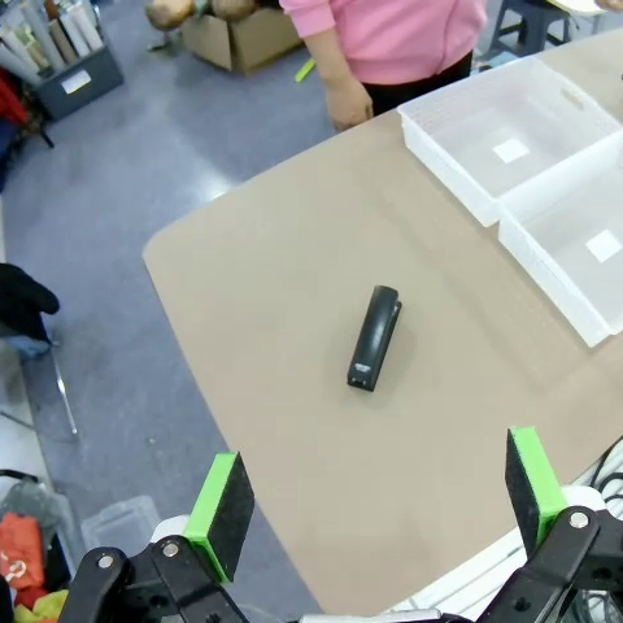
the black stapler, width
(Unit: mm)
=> 35
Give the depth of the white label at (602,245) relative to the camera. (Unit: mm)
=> 589
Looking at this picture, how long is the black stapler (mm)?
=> 117
